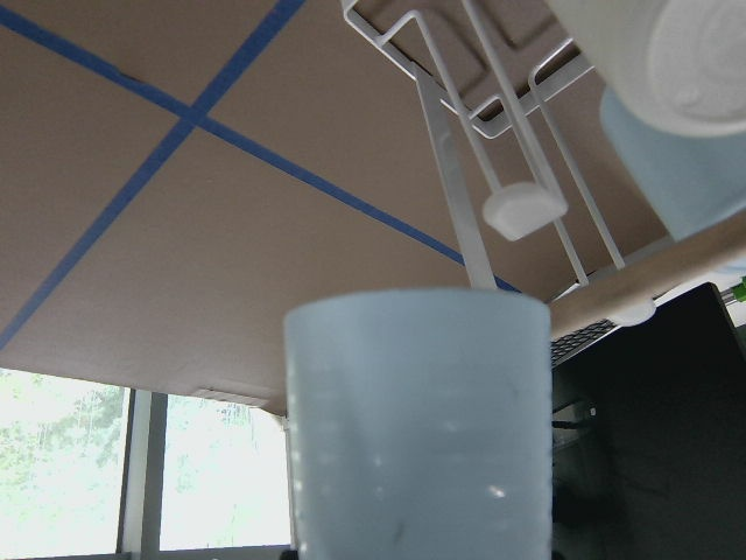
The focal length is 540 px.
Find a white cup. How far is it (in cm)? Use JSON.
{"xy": [421, 387], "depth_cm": 10.0}
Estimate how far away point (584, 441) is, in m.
0.616
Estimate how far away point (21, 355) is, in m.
0.521
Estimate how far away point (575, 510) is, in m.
0.611
